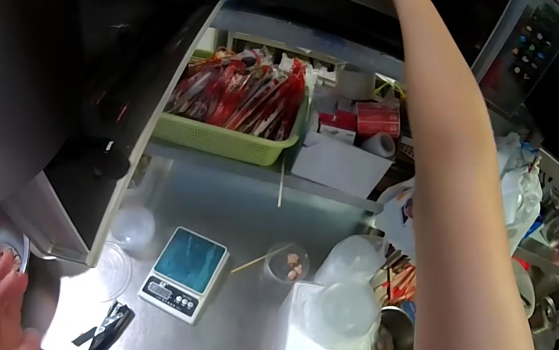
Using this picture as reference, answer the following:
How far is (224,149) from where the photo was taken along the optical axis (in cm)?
62.3

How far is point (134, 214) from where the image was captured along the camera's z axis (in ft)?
2.474

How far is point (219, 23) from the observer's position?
402 millimetres

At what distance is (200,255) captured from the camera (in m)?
0.730

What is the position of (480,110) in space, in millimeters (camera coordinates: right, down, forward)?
(191, -69, 256)

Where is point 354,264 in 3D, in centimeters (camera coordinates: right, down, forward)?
(15.7, 17.5, 62.0)

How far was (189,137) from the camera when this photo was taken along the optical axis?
24.31 inches

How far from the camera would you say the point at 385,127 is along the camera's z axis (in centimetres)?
59.3

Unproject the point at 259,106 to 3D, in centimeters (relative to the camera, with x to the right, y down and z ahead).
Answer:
(-4.0, -14.6, 66.5)

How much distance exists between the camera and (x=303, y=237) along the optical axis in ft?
3.050

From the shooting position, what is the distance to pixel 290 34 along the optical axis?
0.414 metres

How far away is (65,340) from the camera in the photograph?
534 mm
